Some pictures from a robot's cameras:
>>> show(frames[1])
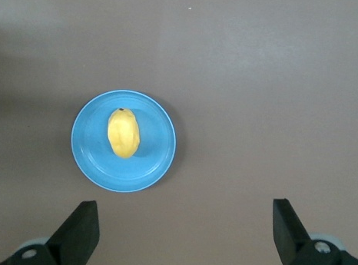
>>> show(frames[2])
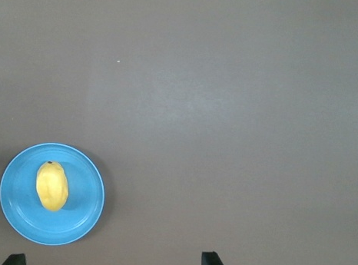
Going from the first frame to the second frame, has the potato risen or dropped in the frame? dropped
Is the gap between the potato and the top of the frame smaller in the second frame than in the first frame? no
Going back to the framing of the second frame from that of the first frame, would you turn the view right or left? right
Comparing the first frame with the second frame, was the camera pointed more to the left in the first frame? yes
